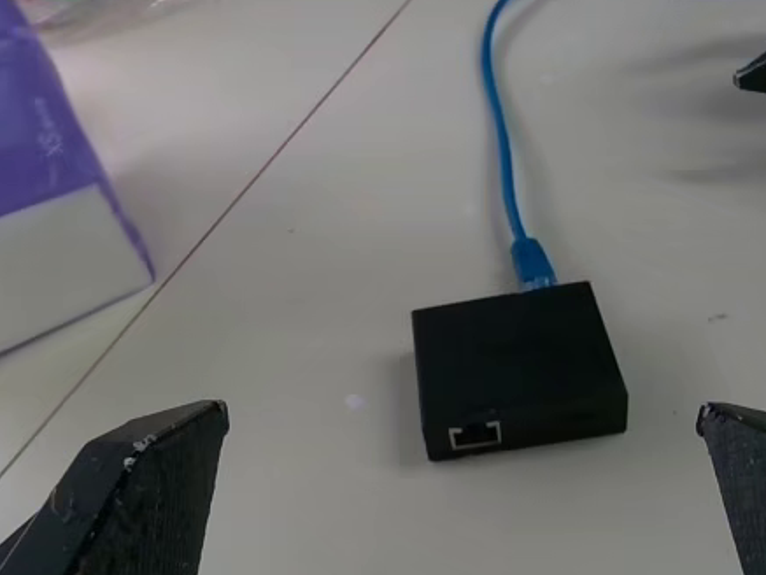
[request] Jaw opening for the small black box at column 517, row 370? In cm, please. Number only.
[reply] 5.2
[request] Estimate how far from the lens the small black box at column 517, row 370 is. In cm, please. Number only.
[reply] 18.6
